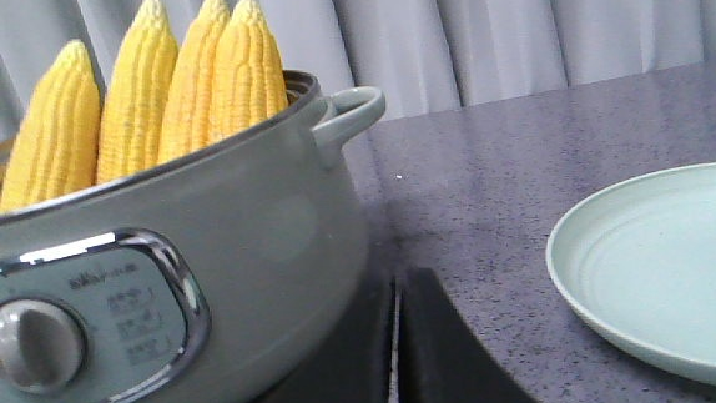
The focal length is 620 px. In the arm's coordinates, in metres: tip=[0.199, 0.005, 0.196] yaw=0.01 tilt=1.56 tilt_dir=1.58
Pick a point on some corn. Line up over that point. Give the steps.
Corn: at (54, 154)
Going straight down, the gripper lands: below the image
Offset right in the image ≈ -0.214 m
Offset up in the image ≈ 0.258 m
Image right, in the arm's axes = (cos(yaw), sin(yaw)) = (cos(0.01), sin(0.01)) = (1.000, 0.010)
Image up, in the arm's axes = (-sin(yaw), cos(yaw)) = (-0.010, 1.000)
Move = offset right × image right + offset up × image up = -0.214 × (1.000, 0.010) + 0.258 × (-0.010, 1.000) = (-0.217, 0.256) m
Goal = tip + move = (0.199, 0.005) + (-0.217, 0.256) = (-0.018, 0.261) m
Distance to move = √((-0.217)² + 0.256²) = 0.336 m
Lined up already (within 0.02 m)? 0.336 ≥ 0.02, so no
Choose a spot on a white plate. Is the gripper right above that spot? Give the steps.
White plate: at (675, 261)
Going straight down, the gripper lands: below the image
Offset right in the image ≈ 0.128 m
Offset up in the image ≈ 0.192 m
Image right, in the arm's axes = (cos(yaw), sin(yaw)) = (cos(0.01), sin(0.01)) = (1.000, 0.010)
Image up, in the arm's axes = (-sin(yaw), cos(yaw)) = (-0.010, 1.000)
Move = offset right × image right + offset up × image up = 0.128 × (1.000, 0.010) + 0.192 × (-0.010, 1.000) = (0.126, 0.193) m
Goal = tip + move = (0.199, 0.005) + (0.126, 0.193) = (0.325, 0.198) m
Distance to move = √(0.126² + 0.193²) = 0.230 m
Lined up (within 0.02 m)? 0.230 ≥ 0.02, so no
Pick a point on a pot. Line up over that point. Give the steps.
Pot: at (167, 291)
Going straight down, the gripper lands: below the image
Offset right in the image ≈ -0.106 m
Offset up in the image ≈ 0.119 m
Image right, in the arm's axes = (cos(yaw), sin(yaw)) = (cos(0.01), sin(0.01)) = (1.000, 0.010)
Image up, in the arm's axes = (-sin(yaw), cos(yaw)) = (-0.010, 1.000)
Move = offset right × image right + offset up × image up = -0.106 × (1.000, 0.010) + 0.119 × (-0.010, 1.000) = (-0.107, 0.118) m
Goal = tip + move = (0.199, 0.005) + (-0.107, 0.118) = (0.092, 0.123) m
Distance to move = √((-0.107)² + 0.118²) = 0.159 m
Lined up already (within 0.02 m)? 0.159 ≥ 0.02, so no
